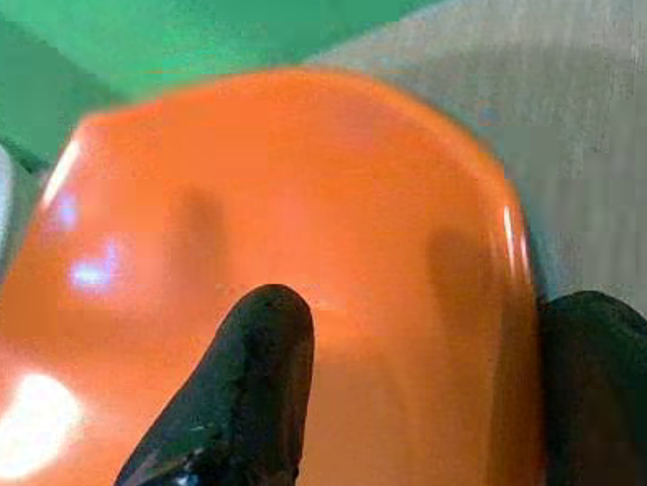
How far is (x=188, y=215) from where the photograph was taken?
7.87 inches

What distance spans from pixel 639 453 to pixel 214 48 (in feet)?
0.864

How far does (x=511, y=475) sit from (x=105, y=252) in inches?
6.23

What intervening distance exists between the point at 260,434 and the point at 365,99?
0.084 metres

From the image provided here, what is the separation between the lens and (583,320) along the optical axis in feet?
0.276

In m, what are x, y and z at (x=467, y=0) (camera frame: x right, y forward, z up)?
(0.051, 0.235, 0.086)

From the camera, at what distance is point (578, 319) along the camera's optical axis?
0.085 meters

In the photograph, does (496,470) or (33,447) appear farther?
(33,447)

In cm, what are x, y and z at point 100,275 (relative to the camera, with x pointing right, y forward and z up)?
(-6.9, 21.5, -1.0)

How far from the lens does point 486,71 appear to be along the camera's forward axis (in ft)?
0.698

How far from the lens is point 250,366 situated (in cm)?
7.6

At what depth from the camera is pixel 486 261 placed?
111mm

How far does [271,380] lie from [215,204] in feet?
0.404

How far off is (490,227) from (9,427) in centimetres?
17.9

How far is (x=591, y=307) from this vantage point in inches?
3.36

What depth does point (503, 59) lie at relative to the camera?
0.209 meters

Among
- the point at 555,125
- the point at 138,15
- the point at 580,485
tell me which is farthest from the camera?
the point at 138,15

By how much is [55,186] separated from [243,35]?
0.106 m

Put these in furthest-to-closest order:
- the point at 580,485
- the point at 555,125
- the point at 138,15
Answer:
the point at 138,15, the point at 555,125, the point at 580,485

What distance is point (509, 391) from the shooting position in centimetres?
9.1

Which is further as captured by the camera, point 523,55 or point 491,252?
point 523,55

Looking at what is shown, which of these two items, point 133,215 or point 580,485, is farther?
point 133,215

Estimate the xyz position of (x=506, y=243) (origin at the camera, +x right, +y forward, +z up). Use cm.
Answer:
(2.9, 10.5, 0.0)
